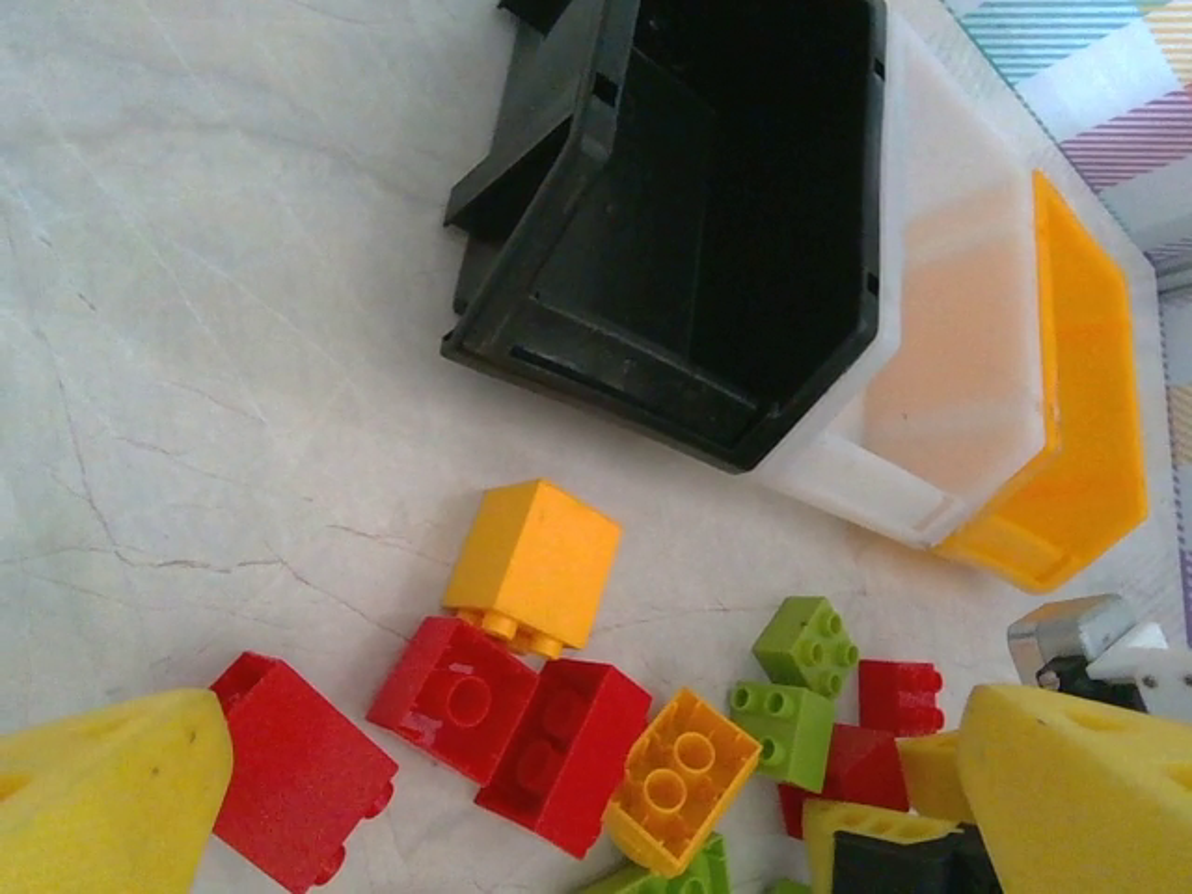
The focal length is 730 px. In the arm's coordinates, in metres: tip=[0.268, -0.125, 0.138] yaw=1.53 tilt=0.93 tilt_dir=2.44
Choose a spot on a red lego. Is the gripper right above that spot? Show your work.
Red lego: pixel (311, 777)
Where the gripper would land: (329, 684)
Offset right in the picture ~ -0.002 m
Offset up in the picture ~ -0.019 m
Picture right, in the arm's axes = (cos(yaw), sin(yaw)) = (cos(1.53), sin(1.53)) = (0.041, 0.999)
Picture up, in the arm's axes = (-sin(yaw), cos(yaw)) = (-0.999, 0.041)
Move = offset right * picture right + offset up * picture up = -0.002 * (0.041, 0.999) + (-0.019) * (-0.999, 0.041) = (0.019, -0.003) m
Target = tip + move = (0.268, -0.125) + (0.019, -0.003) = (0.287, -0.128) m
Distance to move = sqrt(0.019**2 + (-0.003)**2) = 0.019 m
Lined up (within 0.02 m)? 0.019 < 0.02, so yes
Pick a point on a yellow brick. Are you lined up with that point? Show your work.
Yellow brick: pixel (535, 559)
Where the gripper would land: (329, 684)
Offset right in the picture ~ 0.053 m
Offset up in the picture ~ 0.030 m
Picture right, in the arm's axes = (cos(yaw), sin(yaw)) = (cos(1.53), sin(1.53)) = (0.041, 0.999)
Picture up, in the arm's axes = (-sin(yaw), cos(yaw)) = (-0.999, 0.041)
Move = offset right * picture right + offset up * picture up = 0.053 * (0.041, 0.999) + 0.030 * (-0.999, 0.041) = (-0.028, 0.054) m
Target = tip + move = (0.268, -0.125) + (-0.028, 0.054) = (0.240, -0.071) m
Distance to move = sqrt((-0.028)**2 + 0.054**2) = 0.061 m
Lined up (within 0.02 m)? 0.061 >= 0.02, so no
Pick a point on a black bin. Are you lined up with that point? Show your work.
Black bin: pixel (667, 209)
Where the gripper would land: (329, 684)
Offset right in the picture ~ 0.131 m
Offset up in the picture ~ 0.174 m
Picture right, in the arm's axes = (cos(yaw), sin(yaw)) = (cos(1.53), sin(1.53)) = (0.041, 0.999)
Picture up, in the arm's axes = (-sin(yaw), cos(yaw)) = (-0.999, 0.041)
Move = offset right * picture right + offset up * picture up = 0.131 * (0.041, 0.999) + 0.174 * (-0.999, 0.041) = (-0.168, 0.138) m
Target = tip + move = (0.268, -0.125) + (-0.168, 0.138) = (0.100, 0.013) m
Distance to move = sqrt((-0.168)**2 + 0.138**2) = 0.217 m
Lined up (within 0.02 m)? 0.217 >= 0.02, so no
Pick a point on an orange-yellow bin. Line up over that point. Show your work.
Orange-yellow bin: pixel (1073, 501)
Where the gripper would land: (329, 684)
Offset right in the picture ~ 0.379 m
Offset up in the picture ~ 0.073 m
Picture right, in the arm's axes = (cos(yaw), sin(yaw)) = (cos(1.53), sin(1.53)) = (0.041, 0.999)
Picture up, in the arm's axes = (-sin(yaw), cos(yaw)) = (-0.999, 0.041)
Move = offset right * picture right + offset up * picture up = 0.379 * (0.041, 0.999) + 0.073 * (-0.999, 0.041) = (-0.057, 0.382) m
Target = tip + move = (0.268, -0.125) + (-0.057, 0.382) = (0.211, 0.257) m
Distance to move = sqrt((-0.057)**2 + 0.382**2) = 0.386 m
Lined up to begin with (within 0.02 m)? 0.386 >= 0.02, so no
